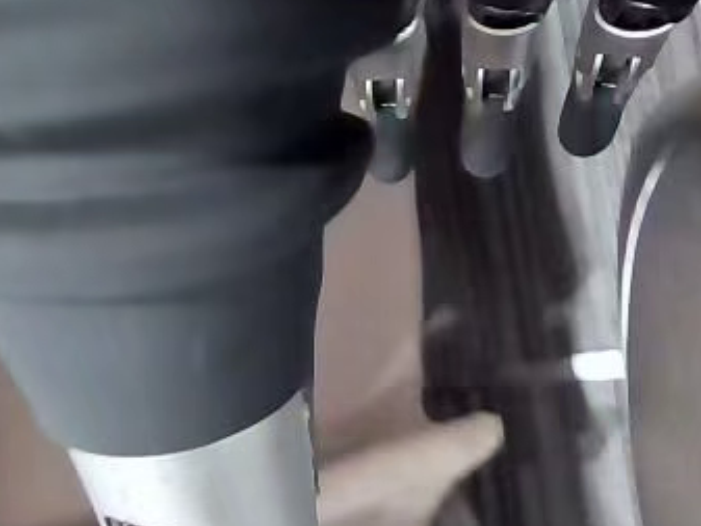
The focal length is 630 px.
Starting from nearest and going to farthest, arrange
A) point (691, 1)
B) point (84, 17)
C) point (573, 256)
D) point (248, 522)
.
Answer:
point (84, 17) → point (248, 522) → point (691, 1) → point (573, 256)

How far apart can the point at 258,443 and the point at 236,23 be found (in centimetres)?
4.3

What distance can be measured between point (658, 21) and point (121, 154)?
11.6 cm

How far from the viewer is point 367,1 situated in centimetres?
5.9

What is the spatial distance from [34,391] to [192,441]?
1.6cm

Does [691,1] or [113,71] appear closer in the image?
[113,71]

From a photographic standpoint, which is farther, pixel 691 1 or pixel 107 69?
pixel 691 1

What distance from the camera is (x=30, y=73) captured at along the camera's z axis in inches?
1.92

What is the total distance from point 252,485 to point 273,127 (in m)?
0.04

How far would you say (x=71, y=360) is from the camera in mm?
62

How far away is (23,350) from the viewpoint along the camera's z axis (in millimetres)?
62

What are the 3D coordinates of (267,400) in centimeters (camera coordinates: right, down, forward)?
(-0.9, 1.5, 6.9)

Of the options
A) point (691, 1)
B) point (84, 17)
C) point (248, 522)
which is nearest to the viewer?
point (84, 17)

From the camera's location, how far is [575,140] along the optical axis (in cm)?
17.2

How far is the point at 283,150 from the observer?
58 mm

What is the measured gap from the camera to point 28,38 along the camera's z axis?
47mm

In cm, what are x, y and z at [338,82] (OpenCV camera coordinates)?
(-0.1, -1.7, 6.1)

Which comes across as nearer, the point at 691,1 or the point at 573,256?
the point at 691,1

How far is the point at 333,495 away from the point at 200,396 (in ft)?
1.14

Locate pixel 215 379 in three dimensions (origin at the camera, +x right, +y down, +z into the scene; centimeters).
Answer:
(-1.4, 1.2, 6.4)

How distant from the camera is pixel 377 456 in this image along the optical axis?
41.8cm

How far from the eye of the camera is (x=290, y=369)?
7.0 cm

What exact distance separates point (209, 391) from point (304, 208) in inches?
0.84
